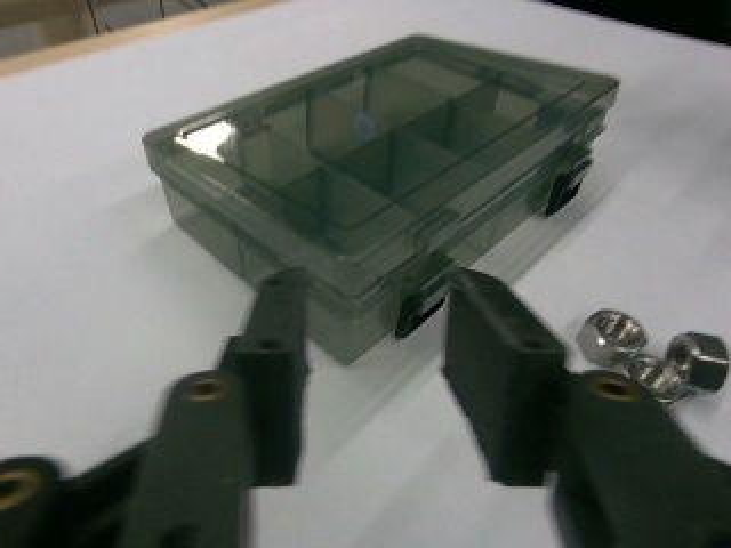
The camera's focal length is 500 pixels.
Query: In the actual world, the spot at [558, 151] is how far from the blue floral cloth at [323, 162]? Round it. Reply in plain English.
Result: I don't see the blue floral cloth anywhere in the frame.
Query: What depth would a depth sensor at the camera report for the box at [368, 147]? A rough figure will do. Reply in plain English.
Result: The camera is 234 millimeters from the box at [368, 147].
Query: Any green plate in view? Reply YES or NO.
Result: NO.
